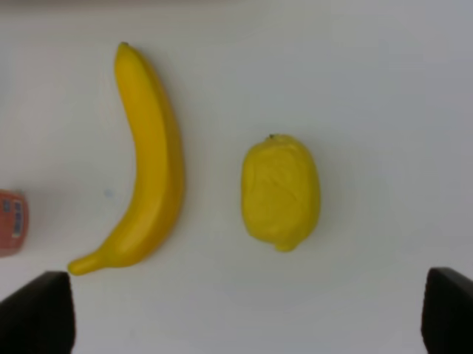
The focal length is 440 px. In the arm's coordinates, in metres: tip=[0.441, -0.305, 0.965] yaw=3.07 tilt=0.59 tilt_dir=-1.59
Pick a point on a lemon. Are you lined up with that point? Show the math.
Lemon: at (281, 192)
Going straight down, the gripper lands at: (253, 277)
Offset right in the picture ≈ 0.020 m
Offset up in the picture ≈ 0.059 m
Picture right, in the arm's axes = (cos(yaw), sin(yaw)) = (cos(3.07), sin(3.07)) = (-0.997, 0.072)
Picture up, in the arm's axes = (-sin(yaw), cos(yaw)) = (-0.072, -0.997)
Move = offset right × picture right + offset up × picture up = 0.020 × (-0.997, 0.072) + 0.059 × (-0.072, -0.997) = (-0.024, -0.057) m
Goal = tip + move = (0.441, -0.305) + (-0.024, -0.057) = (0.417, -0.362) m
Distance to move = √((-0.024)² + (-0.057)²) = 0.062 m
Lined up (within 0.02 m)? 0.062 ≥ 0.02, so no
